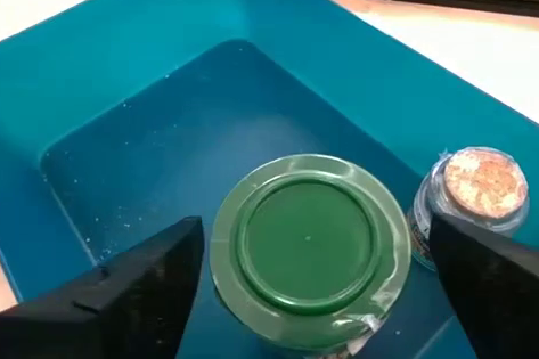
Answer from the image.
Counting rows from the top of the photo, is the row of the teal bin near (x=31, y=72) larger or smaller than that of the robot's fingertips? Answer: Smaller.
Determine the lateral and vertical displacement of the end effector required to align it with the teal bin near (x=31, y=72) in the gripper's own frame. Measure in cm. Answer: 16.0 cm to the left; 3.6 cm up.
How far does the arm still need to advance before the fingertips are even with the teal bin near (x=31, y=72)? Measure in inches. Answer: 4.8 in.
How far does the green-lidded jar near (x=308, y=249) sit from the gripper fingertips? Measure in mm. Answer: 24 mm.
